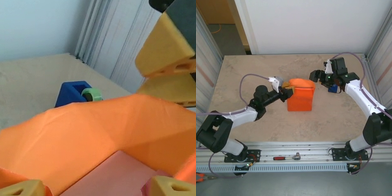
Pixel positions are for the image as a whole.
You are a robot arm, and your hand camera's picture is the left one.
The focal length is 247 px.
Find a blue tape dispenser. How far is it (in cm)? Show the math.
Position in the image: (74, 92)
Endpoints: (58, 95), (96, 89)
Apparent span = √((96 − 58)² + (95 − 89)²) = 38 px
True span ≈ 7.6 cm
Depth = focal length × true span ÷ apparent span = 247 × 7.6 ÷ 38 = 49.4 cm
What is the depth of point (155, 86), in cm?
24.1
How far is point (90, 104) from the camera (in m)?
0.165
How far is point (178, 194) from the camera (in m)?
0.075
